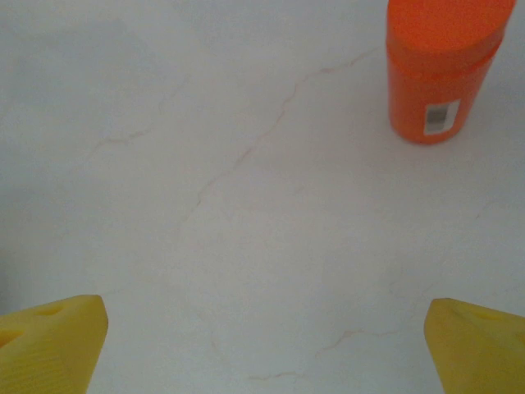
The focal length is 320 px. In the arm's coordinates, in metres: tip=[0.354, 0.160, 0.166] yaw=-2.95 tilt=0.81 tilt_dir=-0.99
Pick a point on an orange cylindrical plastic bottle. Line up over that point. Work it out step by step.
Orange cylindrical plastic bottle: pixel (444, 43)
Spot straight below the gripper: (341, 297)
Gap right in the image: about 0.065 m
Gap up in the image: about 0.109 m
Image right, in the arm's axes = (cos(yaw), sin(yaw)) = (cos(-2.95), sin(-2.95)) = (-0.982, -0.190)
Image up, in the arm's axes = (-sin(yaw), cos(yaw)) = (0.190, -0.982)
Move = gap right * image right + gap up * image up = 0.065 * (-0.982, -0.190) + 0.109 * (0.190, -0.982) = (-0.043, -0.119) m
New position = tip + move = (0.354, 0.160) + (-0.043, -0.119) = (0.311, 0.041) m
Length of the move = sqrt((-0.043)^2 + (-0.119)^2) = 0.127 m
Lined up before the move (within 0.02 m)? 0.127 >= 0.02, so no
